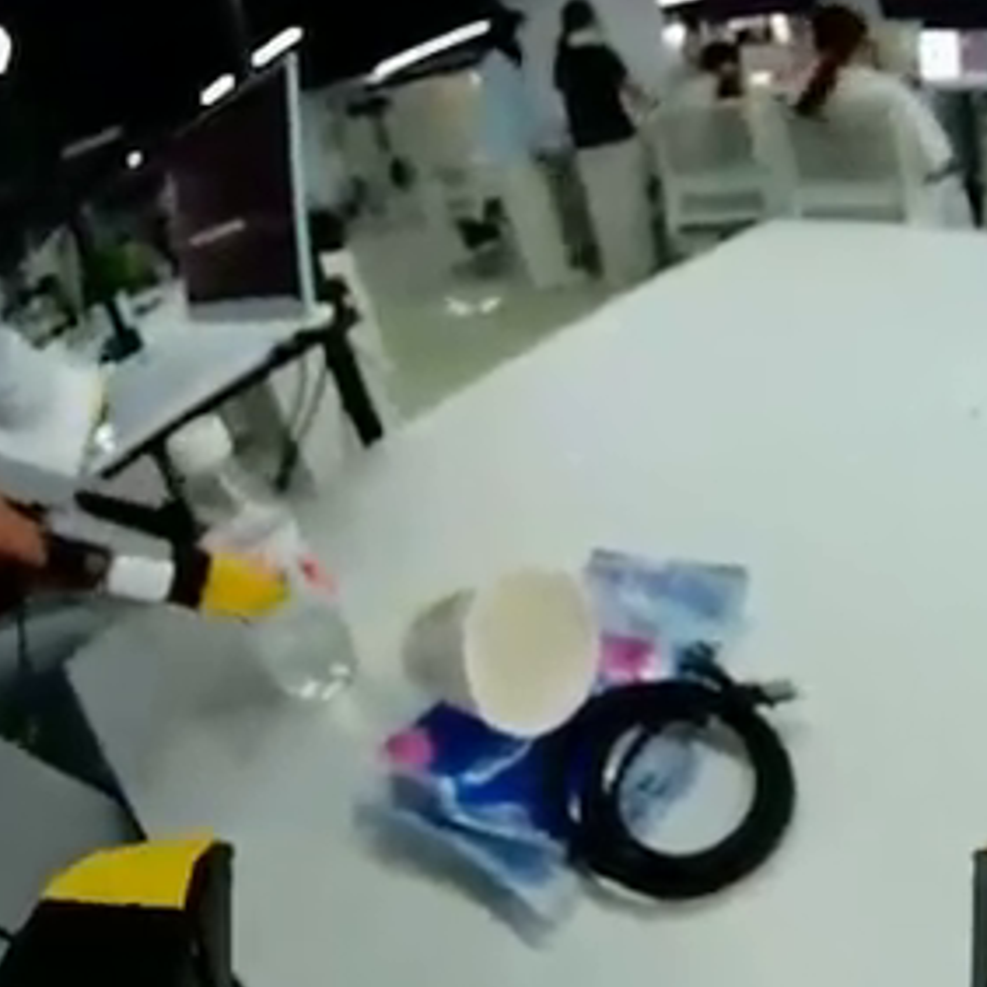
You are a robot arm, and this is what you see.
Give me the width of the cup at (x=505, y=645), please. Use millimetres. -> 62 millimetres
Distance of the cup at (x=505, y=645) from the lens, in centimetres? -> 29.8 centimetres
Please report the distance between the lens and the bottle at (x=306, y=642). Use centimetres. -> 39.0 centimetres
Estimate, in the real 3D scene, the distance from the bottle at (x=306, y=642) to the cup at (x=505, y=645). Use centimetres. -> 15.4 centimetres
